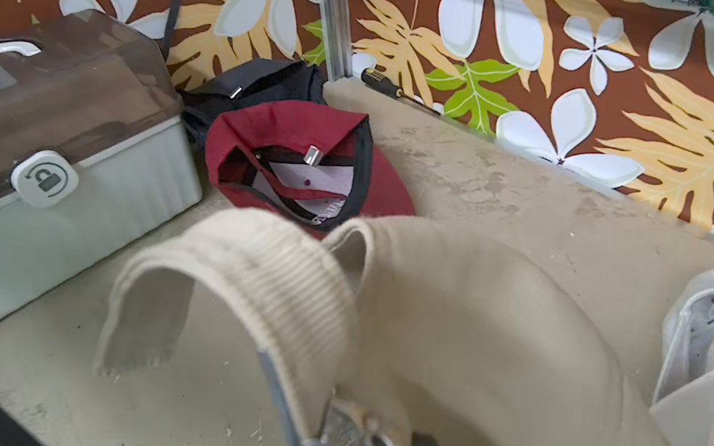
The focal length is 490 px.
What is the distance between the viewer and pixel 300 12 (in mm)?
876

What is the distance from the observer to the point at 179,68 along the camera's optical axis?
0.772 meters

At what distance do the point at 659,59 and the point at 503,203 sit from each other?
0.244 metres

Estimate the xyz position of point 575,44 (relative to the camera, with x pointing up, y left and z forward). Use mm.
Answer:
(220, -289, 611)

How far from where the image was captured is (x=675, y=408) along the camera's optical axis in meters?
0.333

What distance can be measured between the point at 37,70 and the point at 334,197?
33.4cm

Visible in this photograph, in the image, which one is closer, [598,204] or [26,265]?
[26,265]

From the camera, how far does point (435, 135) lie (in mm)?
768

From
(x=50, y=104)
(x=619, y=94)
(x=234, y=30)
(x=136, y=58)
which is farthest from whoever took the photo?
(x=234, y=30)

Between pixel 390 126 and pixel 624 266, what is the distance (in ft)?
1.323

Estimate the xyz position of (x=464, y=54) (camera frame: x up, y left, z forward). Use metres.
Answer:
(0.251, -0.173, 0.753)

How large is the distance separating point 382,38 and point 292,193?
408mm

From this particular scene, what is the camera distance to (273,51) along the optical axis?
87.4 cm

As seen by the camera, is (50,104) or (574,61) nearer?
(50,104)

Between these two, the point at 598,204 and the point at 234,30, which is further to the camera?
the point at 234,30

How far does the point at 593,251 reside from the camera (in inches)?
22.22

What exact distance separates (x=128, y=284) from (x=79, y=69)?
0.506m

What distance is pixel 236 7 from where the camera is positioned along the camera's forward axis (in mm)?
789

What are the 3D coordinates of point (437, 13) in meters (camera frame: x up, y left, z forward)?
(0.312, -0.131, 0.752)

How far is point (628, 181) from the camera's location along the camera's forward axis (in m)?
0.649

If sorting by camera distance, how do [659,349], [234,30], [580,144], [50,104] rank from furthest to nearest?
1. [234,30]
2. [580,144]
3. [50,104]
4. [659,349]

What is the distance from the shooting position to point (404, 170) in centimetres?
70.3

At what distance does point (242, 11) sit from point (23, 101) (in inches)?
15.79
